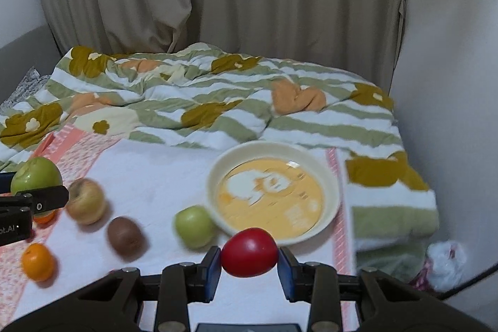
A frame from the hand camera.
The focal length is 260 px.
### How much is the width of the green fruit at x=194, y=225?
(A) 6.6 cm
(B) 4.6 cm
B

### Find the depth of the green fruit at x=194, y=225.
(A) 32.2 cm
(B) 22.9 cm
A

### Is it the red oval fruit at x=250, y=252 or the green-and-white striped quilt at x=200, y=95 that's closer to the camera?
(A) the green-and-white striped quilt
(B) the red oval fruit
B

